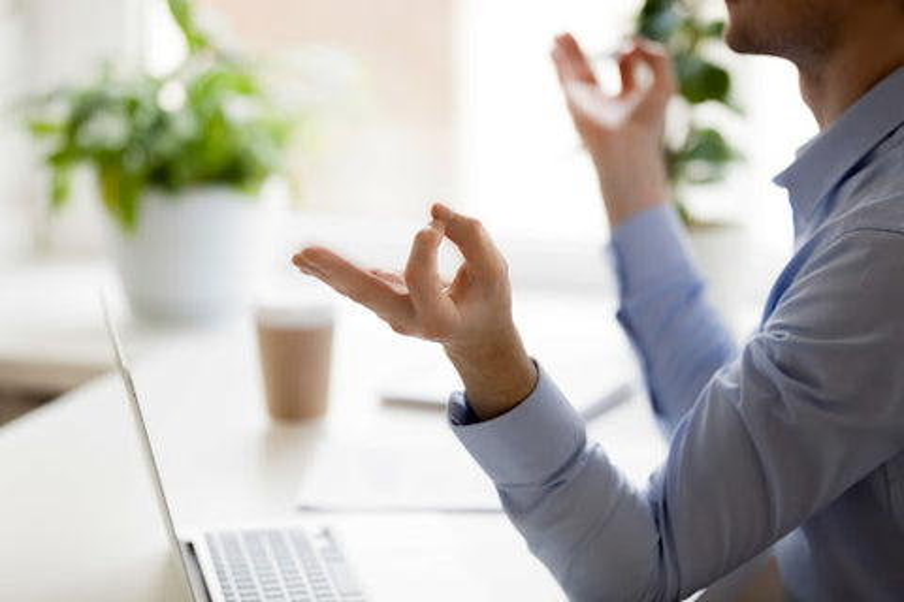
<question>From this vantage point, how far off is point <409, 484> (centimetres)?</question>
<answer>189.7 centimetres.</answer>
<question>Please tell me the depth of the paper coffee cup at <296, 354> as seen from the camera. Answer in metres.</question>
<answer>2.045 metres.</answer>
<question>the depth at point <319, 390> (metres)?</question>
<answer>2.063 metres.</answer>
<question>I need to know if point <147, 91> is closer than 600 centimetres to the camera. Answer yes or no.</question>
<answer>Yes.</answer>
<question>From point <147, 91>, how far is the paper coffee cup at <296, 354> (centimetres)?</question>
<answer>57.6 centimetres.</answer>
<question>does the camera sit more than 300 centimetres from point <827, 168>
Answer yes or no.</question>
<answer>No.</answer>
